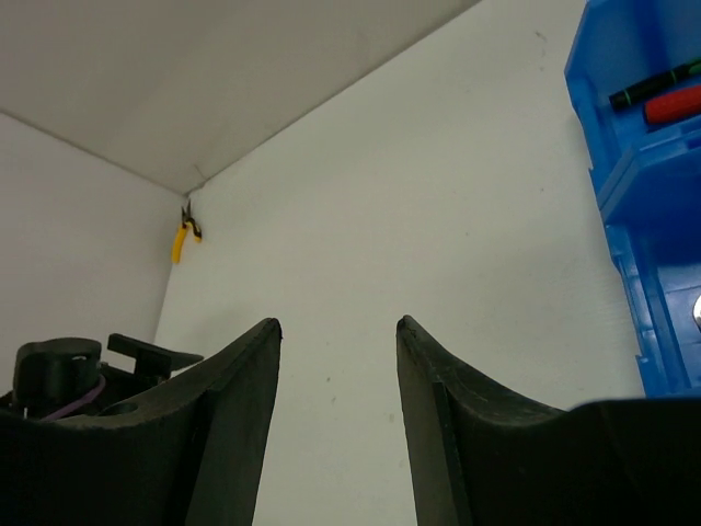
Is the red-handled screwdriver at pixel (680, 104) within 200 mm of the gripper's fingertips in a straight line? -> No.
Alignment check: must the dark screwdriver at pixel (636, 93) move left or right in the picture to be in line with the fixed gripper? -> left
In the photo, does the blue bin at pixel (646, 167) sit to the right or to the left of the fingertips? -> right
